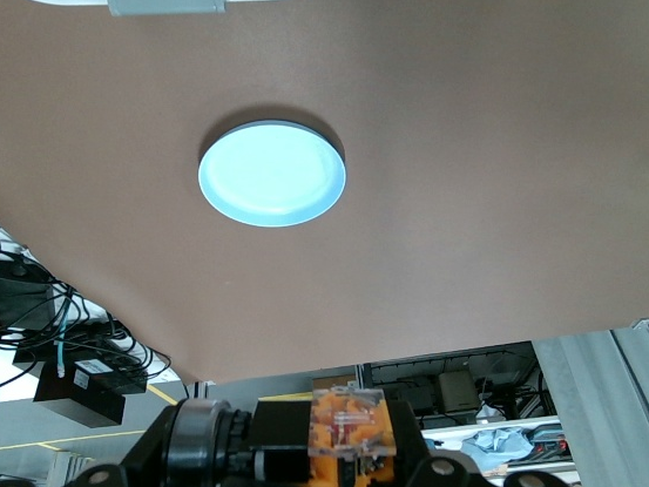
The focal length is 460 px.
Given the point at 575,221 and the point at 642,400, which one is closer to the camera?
the point at 575,221

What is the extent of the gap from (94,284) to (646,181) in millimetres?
905

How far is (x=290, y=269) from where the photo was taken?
2.614ft

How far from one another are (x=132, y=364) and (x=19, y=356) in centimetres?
22.9

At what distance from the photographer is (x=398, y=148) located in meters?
0.585

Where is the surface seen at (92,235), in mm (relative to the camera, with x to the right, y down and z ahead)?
(-351, -12, 677)

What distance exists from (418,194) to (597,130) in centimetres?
23.9

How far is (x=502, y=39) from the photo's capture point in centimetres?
47.1

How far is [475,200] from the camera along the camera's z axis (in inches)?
26.91

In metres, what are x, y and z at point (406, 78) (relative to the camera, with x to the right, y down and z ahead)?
(0.090, -0.181, 0.501)

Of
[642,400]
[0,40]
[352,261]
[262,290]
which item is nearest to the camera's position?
[0,40]

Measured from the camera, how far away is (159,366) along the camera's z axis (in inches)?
43.06

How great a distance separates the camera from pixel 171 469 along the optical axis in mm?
120

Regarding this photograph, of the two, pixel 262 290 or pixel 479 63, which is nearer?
pixel 479 63

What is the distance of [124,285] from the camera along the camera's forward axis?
2.628 ft

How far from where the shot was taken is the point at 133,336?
964mm

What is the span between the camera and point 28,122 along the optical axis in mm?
507

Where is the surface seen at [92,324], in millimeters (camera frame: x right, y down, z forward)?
(-473, 165, 908)

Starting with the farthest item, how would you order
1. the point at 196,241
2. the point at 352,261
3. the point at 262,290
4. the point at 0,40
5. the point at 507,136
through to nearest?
the point at 262,290, the point at 352,261, the point at 196,241, the point at 507,136, the point at 0,40

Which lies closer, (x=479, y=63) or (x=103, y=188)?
(x=479, y=63)

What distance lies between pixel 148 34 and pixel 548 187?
1.852ft

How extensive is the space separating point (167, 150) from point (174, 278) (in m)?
0.302

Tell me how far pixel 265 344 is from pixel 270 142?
0.619 metres
